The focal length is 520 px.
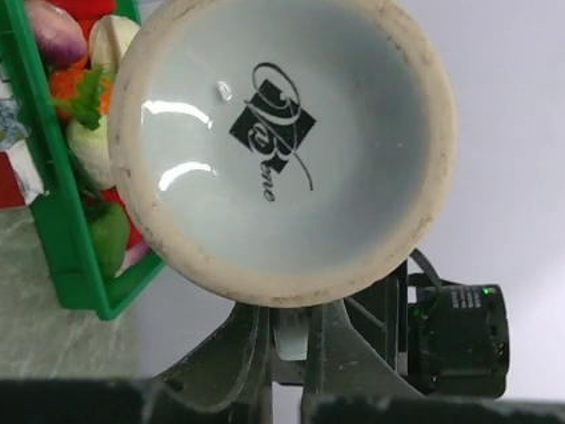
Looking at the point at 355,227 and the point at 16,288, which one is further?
the point at 16,288

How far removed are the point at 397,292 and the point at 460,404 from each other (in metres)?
0.241

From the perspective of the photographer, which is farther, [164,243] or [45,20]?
[45,20]

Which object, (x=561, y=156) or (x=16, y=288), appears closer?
(x=16, y=288)

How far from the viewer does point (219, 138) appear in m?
0.107

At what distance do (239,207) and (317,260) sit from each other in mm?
20

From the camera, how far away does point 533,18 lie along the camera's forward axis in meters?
0.719

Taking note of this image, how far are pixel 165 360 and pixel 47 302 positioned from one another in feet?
0.877

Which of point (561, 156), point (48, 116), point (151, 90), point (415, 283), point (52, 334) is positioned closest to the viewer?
point (151, 90)

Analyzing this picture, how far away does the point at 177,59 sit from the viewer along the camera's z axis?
0.101 meters

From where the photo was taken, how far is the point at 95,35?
640mm

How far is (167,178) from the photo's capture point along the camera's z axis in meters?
0.104

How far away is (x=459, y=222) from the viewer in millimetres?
736

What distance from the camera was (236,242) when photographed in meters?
0.106

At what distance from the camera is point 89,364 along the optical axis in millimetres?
648

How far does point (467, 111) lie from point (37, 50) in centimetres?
54.6

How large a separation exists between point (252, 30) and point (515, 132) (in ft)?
2.334

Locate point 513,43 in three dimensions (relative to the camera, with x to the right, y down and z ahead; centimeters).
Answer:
(33.0, -24.1, 72.5)

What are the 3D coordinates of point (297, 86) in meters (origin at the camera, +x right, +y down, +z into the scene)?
(0.003, -0.025, 0.106)

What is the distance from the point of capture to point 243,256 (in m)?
0.105

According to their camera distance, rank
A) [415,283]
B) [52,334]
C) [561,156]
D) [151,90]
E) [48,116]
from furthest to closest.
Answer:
[561,156]
[52,334]
[48,116]
[415,283]
[151,90]

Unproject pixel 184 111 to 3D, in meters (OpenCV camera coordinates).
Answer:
(-0.019, -0.020, 0.104)

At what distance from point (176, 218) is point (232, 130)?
0.021m
